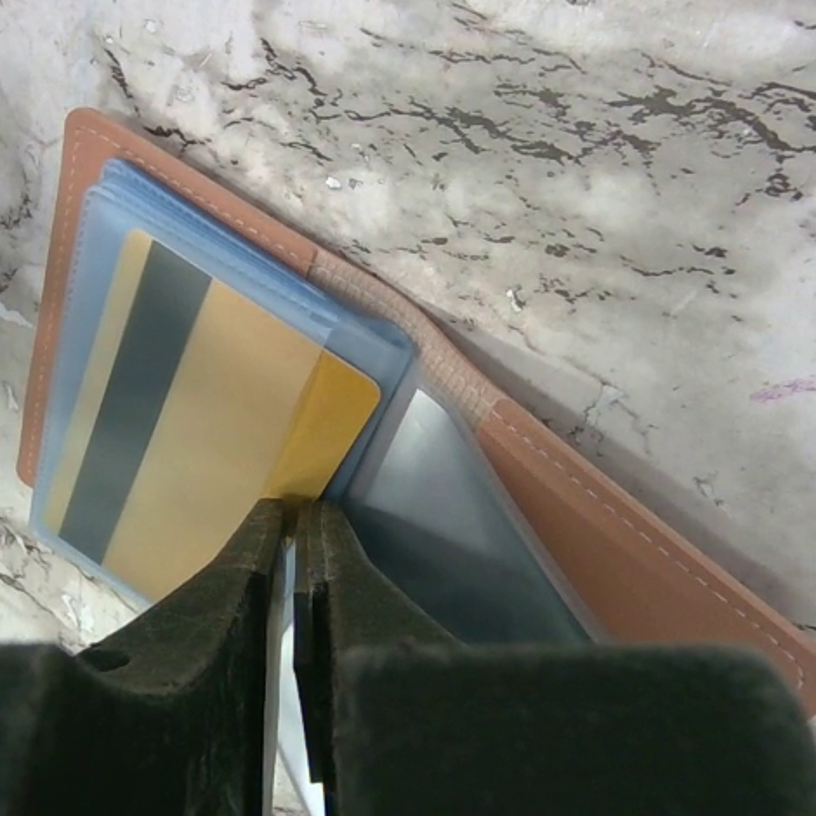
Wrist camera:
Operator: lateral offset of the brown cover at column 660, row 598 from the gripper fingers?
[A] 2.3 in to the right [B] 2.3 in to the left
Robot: A
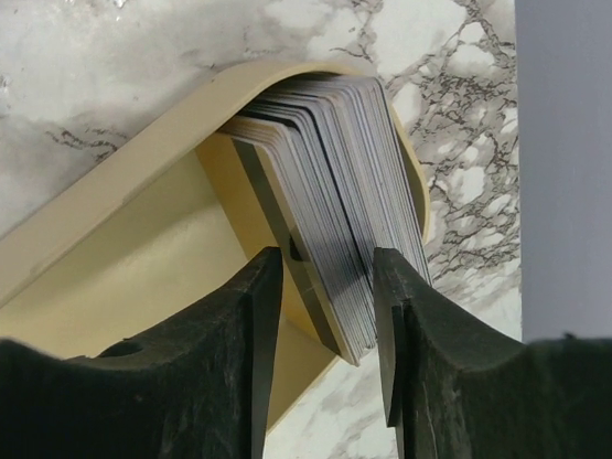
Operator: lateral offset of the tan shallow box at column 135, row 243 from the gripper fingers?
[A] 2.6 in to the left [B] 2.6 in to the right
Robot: A
